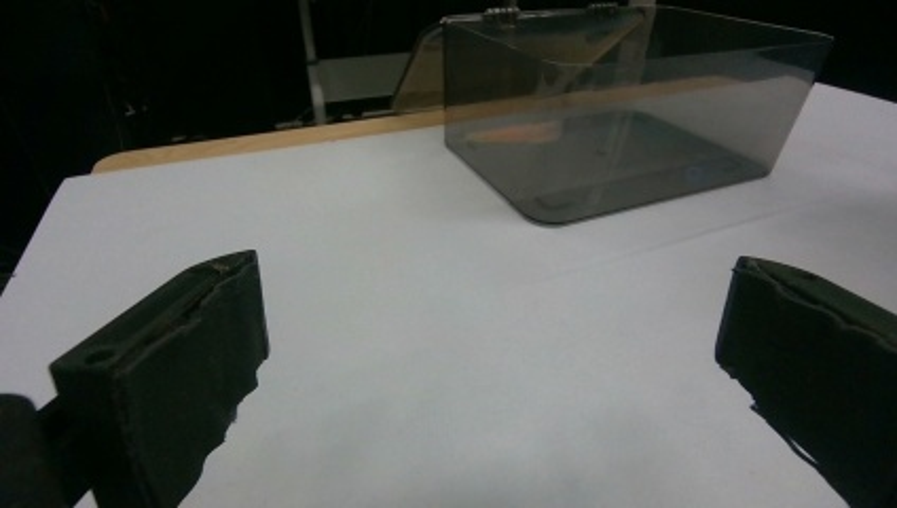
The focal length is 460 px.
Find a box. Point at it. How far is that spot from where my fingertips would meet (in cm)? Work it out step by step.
Where the fingertips would meet: pixel (487, 285), depth ≈ 11.4 cm
Box: pixel (637, 117), depth ≈ 26.7 cm
Ahead = object depth - fingertip depth = 26.7 - 11.4 = 15.3 cm
Right of the fingertips ≈ 10.1 cm
Down from the fingertips ≈ -8.7 cm
Straight-line distance = √(ahead² + right² + down²) = √(15.3² + 10.1² + (-8.7)²) = 20.3 cm
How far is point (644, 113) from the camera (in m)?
0.267
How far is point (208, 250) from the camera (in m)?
0.270
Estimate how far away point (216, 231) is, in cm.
28.7
